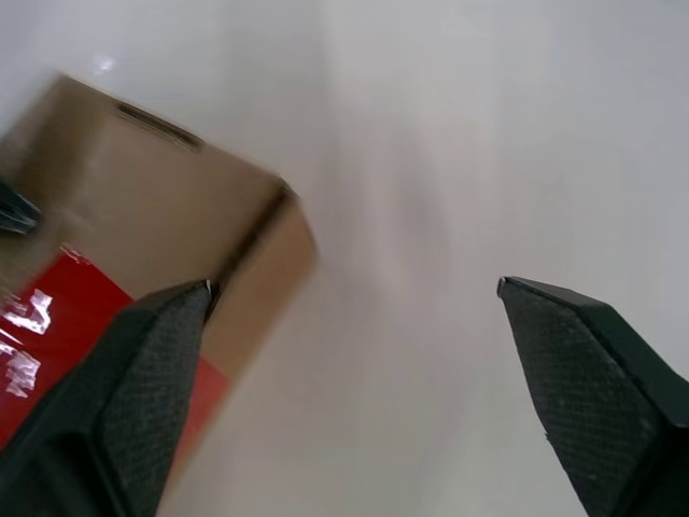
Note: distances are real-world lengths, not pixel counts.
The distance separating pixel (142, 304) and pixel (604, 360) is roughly 0.079 metres.
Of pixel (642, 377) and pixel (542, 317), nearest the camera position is pixel (642, 377).
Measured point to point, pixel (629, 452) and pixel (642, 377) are 0.011 metres apart.
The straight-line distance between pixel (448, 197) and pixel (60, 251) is 0.134 metres.
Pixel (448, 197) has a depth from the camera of 0.166 metres.
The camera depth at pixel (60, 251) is 0.127 metres.
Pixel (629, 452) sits 0.060 metres from the camera.
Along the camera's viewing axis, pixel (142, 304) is 0.079 metres out.
